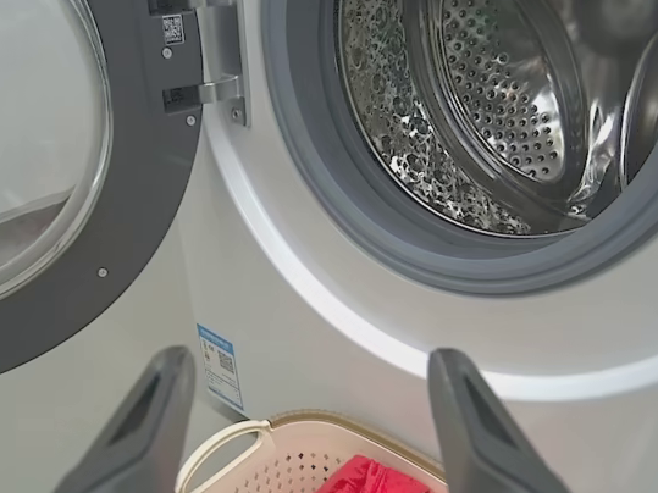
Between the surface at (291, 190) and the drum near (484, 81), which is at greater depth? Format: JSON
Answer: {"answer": "drum near (484, 81)"}
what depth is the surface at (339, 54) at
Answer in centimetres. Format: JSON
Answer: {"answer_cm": 54.3}
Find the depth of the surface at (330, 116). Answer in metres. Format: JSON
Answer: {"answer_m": 0.545}
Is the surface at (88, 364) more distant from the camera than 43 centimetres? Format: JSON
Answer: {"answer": true}
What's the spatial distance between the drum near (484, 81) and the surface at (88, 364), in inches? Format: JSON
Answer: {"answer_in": 26.2}
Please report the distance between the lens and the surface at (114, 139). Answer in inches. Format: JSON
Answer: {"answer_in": 18.2}
